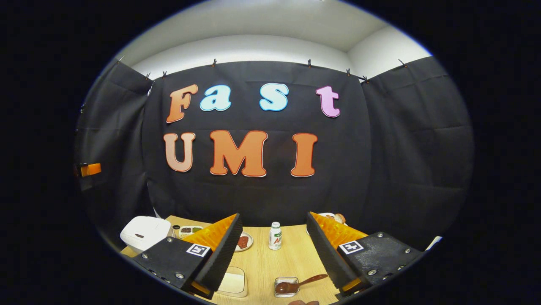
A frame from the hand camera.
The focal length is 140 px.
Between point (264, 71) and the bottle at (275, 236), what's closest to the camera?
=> bottle at (275, 236)
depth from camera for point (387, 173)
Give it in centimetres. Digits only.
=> 68.8
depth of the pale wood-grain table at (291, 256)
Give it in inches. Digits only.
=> 18.1
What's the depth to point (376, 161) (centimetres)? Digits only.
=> 80.9
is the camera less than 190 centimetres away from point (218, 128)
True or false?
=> True.
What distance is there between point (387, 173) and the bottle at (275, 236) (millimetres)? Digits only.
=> 861
